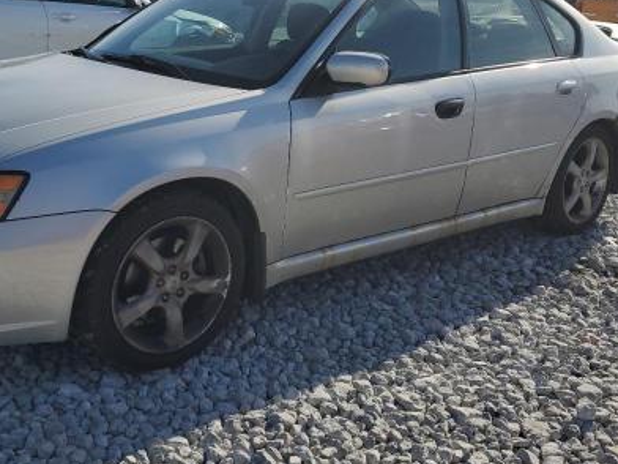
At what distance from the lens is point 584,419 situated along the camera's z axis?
319cm

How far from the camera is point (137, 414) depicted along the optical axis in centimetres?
294

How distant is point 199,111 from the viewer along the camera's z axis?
10.4ft

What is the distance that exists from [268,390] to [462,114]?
170 cm

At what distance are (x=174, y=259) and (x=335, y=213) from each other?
80cm

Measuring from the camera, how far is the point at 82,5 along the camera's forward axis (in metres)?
8.03

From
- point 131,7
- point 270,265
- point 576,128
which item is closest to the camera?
point 270,265

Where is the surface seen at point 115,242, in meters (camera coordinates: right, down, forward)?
(-0.69, 0.04, 2.90)

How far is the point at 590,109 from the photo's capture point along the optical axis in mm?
4817

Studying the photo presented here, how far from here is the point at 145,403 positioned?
9.85 feet

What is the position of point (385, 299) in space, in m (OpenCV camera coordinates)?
(0.37, 0.32, 4.06)

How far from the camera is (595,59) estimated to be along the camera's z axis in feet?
16.2

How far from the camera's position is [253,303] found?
12.7ft

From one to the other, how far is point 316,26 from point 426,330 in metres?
1.45

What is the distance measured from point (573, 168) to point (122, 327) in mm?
3045

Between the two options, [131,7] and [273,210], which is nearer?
[273,210]

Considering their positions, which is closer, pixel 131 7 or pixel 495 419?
pixel 495 419

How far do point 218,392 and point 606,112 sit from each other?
3.07 m

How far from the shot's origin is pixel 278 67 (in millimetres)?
3481

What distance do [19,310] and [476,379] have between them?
1.80m

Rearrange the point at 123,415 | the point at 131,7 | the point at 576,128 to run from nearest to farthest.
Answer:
1. the point at 123,415
2. the point at 576,128
3. the point at 131,7

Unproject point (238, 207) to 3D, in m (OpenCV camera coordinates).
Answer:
(-0.28, -0.10, 3.32)
